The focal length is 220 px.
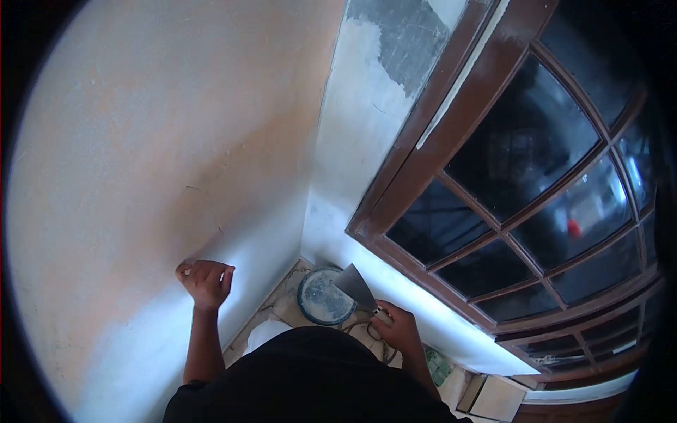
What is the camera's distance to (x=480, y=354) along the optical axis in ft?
2.95

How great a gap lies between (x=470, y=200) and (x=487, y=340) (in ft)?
2.69

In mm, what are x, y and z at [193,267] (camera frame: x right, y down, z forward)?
(-279, 89, 341)

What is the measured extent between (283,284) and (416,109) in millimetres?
1301

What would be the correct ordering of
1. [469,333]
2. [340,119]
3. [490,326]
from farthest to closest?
[469,333], [490,326], [340,119]

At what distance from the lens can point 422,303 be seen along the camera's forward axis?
0.86 metres

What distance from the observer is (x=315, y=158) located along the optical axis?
0.62 meters

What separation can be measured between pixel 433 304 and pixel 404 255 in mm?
310

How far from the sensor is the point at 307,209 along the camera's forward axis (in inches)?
34.59

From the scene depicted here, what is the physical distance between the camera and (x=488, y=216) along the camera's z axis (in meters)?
0.42

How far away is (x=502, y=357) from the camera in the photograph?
0.75m

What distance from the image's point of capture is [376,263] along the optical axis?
2.883 feet

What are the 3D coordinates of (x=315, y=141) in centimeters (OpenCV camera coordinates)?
(-6.5, -20.9, 54.7)

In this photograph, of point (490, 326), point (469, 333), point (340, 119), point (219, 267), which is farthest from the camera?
point (469, 333)

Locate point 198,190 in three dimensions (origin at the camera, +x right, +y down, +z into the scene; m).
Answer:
(-0.218, -0.046, 0.282)

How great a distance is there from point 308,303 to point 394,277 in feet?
1.47

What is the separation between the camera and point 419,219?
2.391 ft

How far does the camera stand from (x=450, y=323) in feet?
2.78

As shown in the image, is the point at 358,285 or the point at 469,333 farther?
the point at 469,333

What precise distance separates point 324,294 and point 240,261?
57.8 cm

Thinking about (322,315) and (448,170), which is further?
(322,315)

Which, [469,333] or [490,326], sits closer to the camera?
[490,326]

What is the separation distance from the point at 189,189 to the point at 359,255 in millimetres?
747
